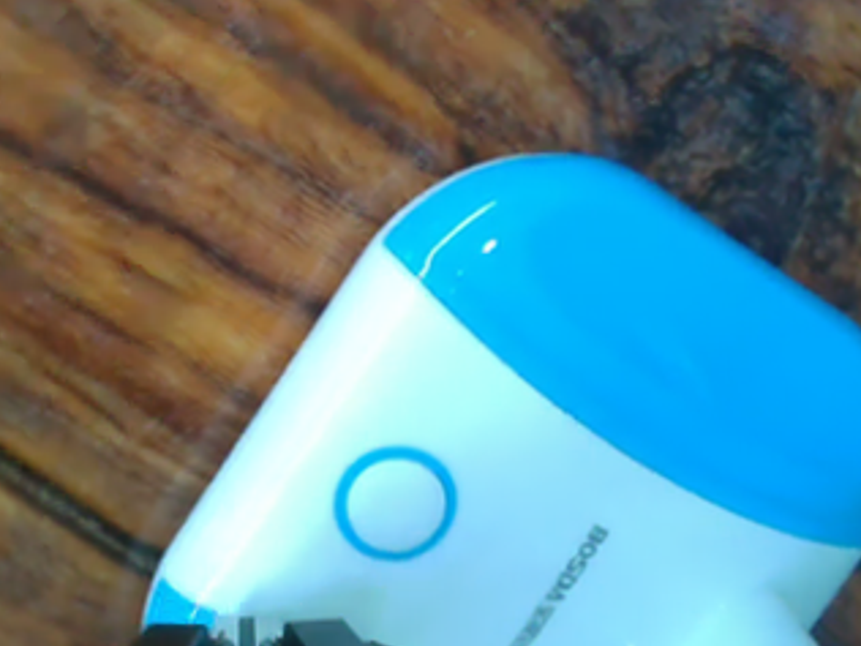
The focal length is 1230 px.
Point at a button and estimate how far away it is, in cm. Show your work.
Position in the image: (399, 486)
Edges: (336, 504), (453, 504)
Apparent size = 453 - 336 = 117 px
Real size ≈ 2.5 cm
Depth = focal length · real size / apparent size = 1230 · 2.5 / 117 = 26.3 cm
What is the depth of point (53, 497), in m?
0.27
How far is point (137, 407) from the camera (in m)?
0.27
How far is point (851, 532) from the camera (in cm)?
29.4
